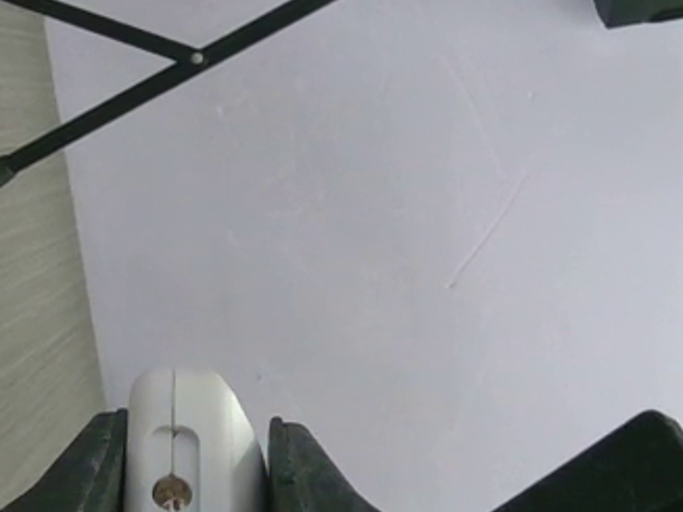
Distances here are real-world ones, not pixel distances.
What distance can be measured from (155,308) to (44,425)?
191mm

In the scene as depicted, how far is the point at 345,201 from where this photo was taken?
77.7cm

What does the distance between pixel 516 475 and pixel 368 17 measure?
0.41 m

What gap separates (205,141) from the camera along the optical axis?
0.77 m

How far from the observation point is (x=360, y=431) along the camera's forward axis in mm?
810

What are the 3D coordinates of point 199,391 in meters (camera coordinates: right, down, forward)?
(-0.020, 0.019, 0.124)

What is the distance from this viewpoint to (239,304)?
2.591ft

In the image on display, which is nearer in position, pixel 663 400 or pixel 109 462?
pixel 109 462

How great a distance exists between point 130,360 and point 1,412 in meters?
0.25

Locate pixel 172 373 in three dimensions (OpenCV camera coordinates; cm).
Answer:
(-2.4, 1.7, 12.7)

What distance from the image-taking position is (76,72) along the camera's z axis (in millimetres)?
748

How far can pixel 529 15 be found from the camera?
0.75 m

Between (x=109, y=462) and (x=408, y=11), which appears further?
(x=408, y=11)

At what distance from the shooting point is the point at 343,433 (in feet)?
2.66

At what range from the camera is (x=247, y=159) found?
2.528ft

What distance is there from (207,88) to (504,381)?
1.170 ft

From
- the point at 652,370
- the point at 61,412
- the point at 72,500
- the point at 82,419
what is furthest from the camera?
the point at 652,370

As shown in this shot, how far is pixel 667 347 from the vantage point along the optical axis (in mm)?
799

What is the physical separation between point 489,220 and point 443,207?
0.129 feet

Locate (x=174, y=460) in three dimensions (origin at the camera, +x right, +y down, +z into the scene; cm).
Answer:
(-2.2, 2.7, 11.5)

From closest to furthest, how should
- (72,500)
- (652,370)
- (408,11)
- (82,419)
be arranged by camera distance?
(72,500) → (82,419) → (408,11) → (652,370)

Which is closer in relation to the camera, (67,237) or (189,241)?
(67,237)

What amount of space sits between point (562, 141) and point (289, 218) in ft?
0.75
